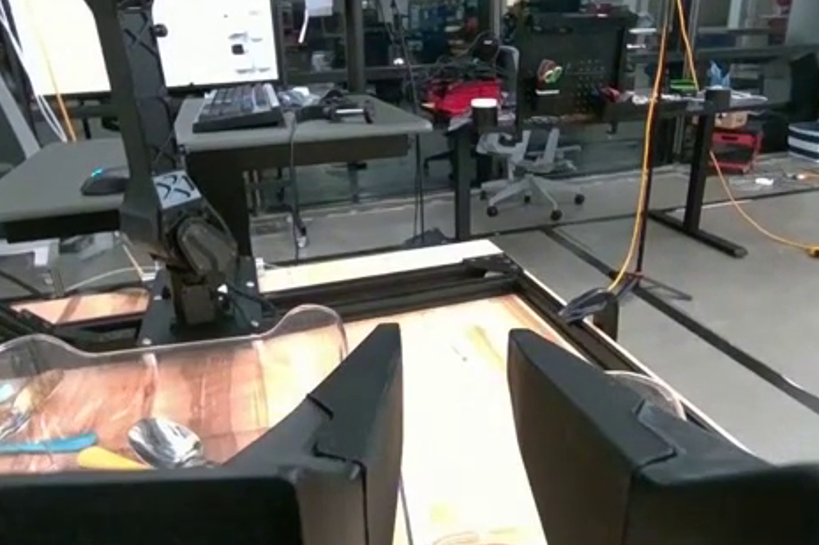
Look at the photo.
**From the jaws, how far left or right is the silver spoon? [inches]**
left 8.1

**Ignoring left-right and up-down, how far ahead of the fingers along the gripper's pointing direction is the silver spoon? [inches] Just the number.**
10.4

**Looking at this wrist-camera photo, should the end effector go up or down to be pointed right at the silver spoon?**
down

